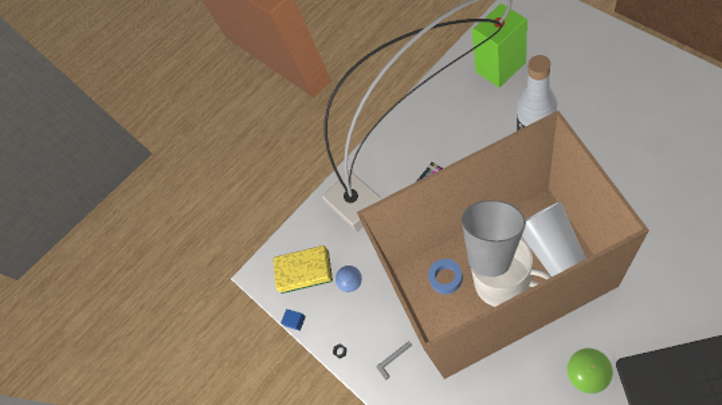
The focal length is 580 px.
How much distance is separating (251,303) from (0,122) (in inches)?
34.41

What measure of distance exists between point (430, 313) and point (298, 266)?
0.230 meters

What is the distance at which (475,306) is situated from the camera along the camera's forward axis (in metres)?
0.877

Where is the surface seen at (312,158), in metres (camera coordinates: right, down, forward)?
(-0.165, -0.151, 2.046)

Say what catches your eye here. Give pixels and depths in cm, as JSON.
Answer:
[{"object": "cup", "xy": [491, 227], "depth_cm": 79.8}, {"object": "ball", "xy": [348, 278], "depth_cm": 90.9}]

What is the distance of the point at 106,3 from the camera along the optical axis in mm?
2656

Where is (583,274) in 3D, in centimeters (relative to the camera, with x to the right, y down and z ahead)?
(27.4, 8.8, 68.4)

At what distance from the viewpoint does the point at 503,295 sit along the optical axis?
80.9 cm

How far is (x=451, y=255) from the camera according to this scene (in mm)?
924

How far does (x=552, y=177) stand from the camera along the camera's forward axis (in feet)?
2.908

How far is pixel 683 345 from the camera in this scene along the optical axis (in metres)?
0.770

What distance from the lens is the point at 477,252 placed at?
747 millimetres

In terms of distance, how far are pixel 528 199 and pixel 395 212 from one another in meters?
0.274

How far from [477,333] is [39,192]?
174.4 cm

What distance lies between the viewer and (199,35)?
2.441 m
